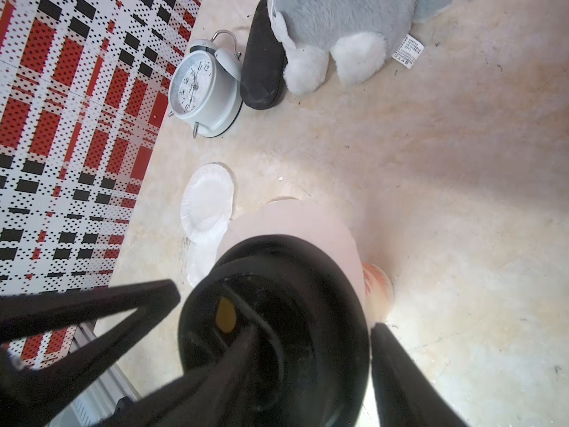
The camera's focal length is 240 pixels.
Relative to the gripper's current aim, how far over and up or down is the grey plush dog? Right: 45 mm, up: 132 mm.
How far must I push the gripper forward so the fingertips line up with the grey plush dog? 232 mm.
